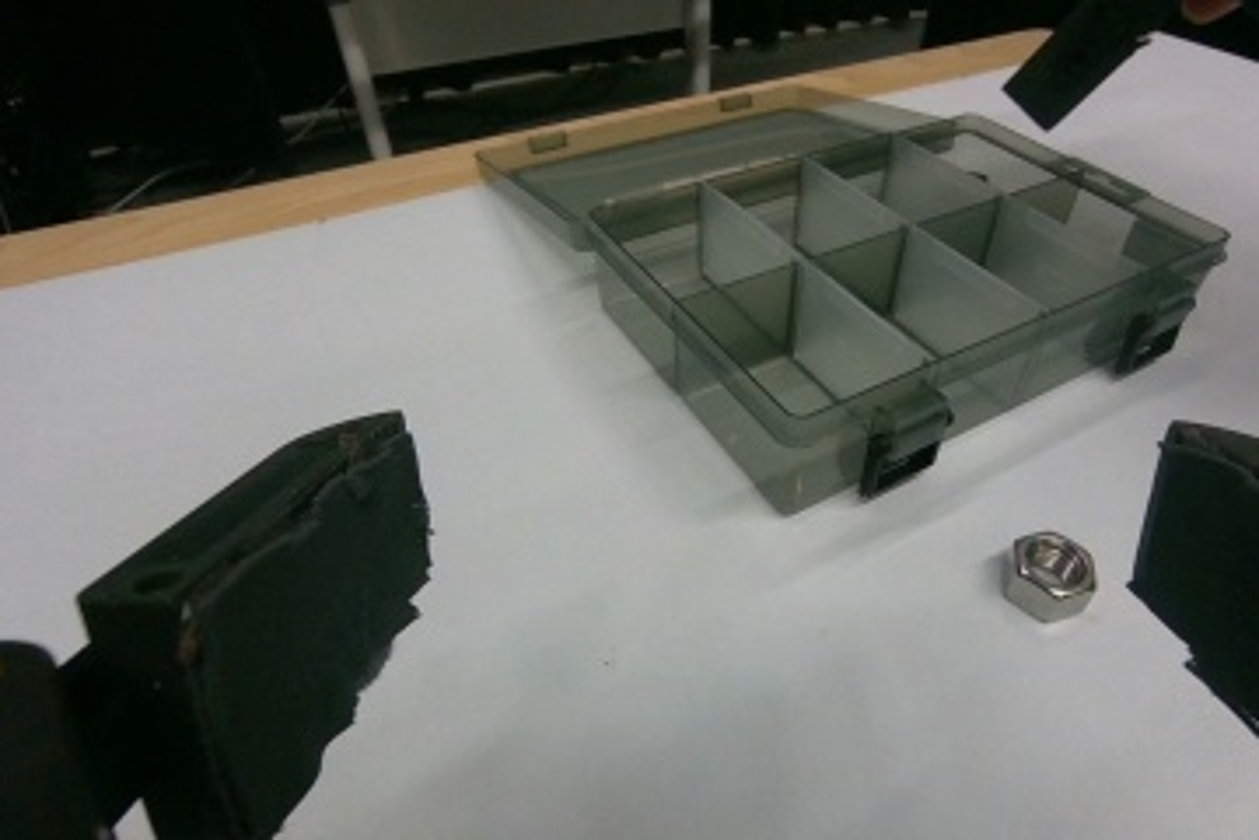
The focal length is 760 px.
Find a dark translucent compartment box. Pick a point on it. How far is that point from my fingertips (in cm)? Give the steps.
Where the fingertips would meet: pixel (771, 471), depth ≈ 11.4 cm
Dark translucent compartment box: pixel (879, 271), depth ≈ 27.7 cm
Ahead = object depth − fingertip depth = 27.7 − 11.4 = 16.3 cm
Right of the fingertips ≈ 5.4 cm
Down from the fingertips ≈ -6.2 cm
Total distance = √(ahead² + right² + down²) = √(16.3² + 5.4² + (-6.2)²) = 18.3 cm
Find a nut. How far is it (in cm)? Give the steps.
Position in the image: (1047, 568)
Edges: (1032, 615), (1069, 540)
Size in the image = √((1069 − 1032)² + (615 − 540)²) = 84 px
True size ≈ 2.3 cm
Depth = focal length × true size ÷ size in the image = 760 × 2.3 ÷ 84 = 20.8 cm
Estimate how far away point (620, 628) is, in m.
0.199
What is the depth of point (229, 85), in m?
1.373
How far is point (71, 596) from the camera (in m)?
0.203
